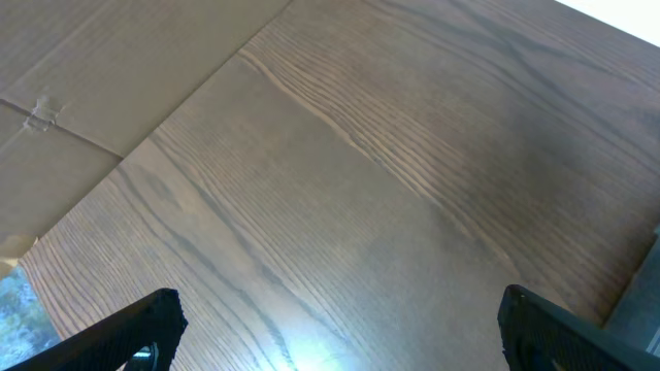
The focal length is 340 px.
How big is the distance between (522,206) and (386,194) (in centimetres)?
15.9

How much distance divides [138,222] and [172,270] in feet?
0.309

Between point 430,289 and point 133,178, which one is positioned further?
point 133,178

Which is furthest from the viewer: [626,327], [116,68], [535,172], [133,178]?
[133,178]

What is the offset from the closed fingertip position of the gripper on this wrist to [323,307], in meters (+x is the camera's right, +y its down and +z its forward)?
(-0.010, 0.109, 0.298)

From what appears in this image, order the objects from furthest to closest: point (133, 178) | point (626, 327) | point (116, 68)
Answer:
1. point (133, 178)
2. point (116, 68)
3. point (626, 327)

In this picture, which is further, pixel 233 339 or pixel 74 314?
pixel 74 314

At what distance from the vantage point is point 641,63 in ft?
1.379

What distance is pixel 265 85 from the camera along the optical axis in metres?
0.512

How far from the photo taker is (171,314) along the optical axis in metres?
0.094

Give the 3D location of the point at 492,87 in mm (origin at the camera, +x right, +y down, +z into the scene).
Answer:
(214, -133, 446)

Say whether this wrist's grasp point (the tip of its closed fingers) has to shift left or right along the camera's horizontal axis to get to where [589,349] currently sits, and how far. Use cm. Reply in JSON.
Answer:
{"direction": "right", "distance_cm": 4.9}

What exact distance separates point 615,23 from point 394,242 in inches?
16.47

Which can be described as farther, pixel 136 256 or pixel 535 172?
pixel 136 256

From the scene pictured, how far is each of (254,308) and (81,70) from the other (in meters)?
0.360

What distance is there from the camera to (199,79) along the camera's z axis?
534 millimetres

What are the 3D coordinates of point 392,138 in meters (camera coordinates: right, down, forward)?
(0.079, -0.063, 0.447)

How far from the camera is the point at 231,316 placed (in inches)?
16.09

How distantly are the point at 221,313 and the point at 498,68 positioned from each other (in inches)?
19.10

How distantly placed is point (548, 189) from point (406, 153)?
0.170 m

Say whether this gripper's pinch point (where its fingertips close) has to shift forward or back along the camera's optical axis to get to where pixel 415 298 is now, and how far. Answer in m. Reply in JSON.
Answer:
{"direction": "forward", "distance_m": 0.284}

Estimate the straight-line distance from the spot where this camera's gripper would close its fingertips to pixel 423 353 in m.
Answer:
0.319

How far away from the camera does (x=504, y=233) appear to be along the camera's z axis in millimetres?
385

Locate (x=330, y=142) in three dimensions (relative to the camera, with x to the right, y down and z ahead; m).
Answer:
(-0.003, -0.060, 0.461)

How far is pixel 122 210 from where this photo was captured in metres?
0.485

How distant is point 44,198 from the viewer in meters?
0.474

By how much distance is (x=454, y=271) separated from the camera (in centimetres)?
38.1
